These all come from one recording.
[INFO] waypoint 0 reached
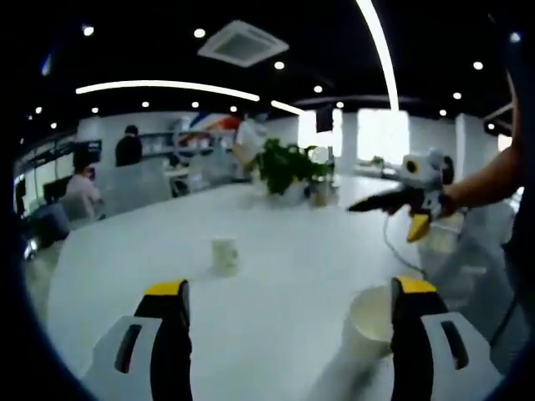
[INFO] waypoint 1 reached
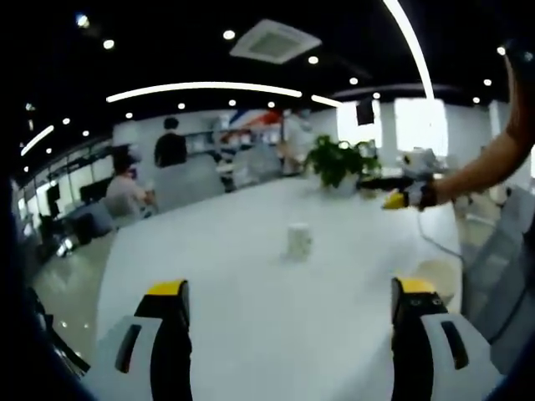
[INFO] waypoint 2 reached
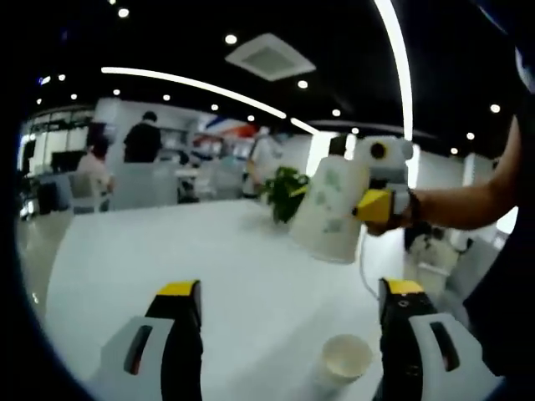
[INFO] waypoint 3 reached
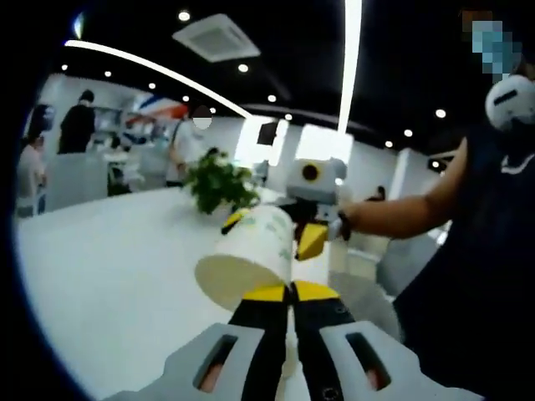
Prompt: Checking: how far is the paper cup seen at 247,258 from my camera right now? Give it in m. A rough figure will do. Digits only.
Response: 0.10

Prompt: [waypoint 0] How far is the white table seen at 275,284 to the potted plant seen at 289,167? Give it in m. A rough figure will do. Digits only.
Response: 0.53

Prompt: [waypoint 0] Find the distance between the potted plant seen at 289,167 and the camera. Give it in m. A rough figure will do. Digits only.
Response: 0.74

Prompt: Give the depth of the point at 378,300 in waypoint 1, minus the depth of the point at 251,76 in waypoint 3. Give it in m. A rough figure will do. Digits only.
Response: -2.92

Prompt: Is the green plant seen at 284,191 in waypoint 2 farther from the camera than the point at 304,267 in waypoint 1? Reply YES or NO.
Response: YES

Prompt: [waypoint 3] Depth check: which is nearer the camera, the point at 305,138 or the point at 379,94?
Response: point at 379,94

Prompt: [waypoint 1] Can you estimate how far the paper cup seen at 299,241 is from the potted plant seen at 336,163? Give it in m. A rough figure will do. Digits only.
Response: 0.50

